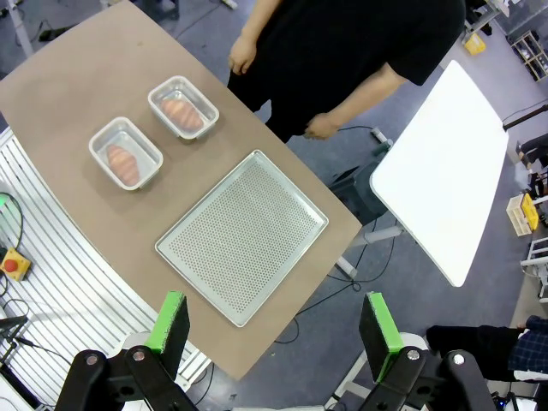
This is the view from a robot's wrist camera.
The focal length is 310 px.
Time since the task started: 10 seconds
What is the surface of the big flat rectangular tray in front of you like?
It is covered in a regular pattern of small holes.
How much is the width of the perforated metal tray seen at <242, 235>?
around 0.405m
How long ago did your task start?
10 seconds ago
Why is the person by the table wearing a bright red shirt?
The shirt is black, not red.
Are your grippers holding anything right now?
No, neither of your grippers is holding anything.
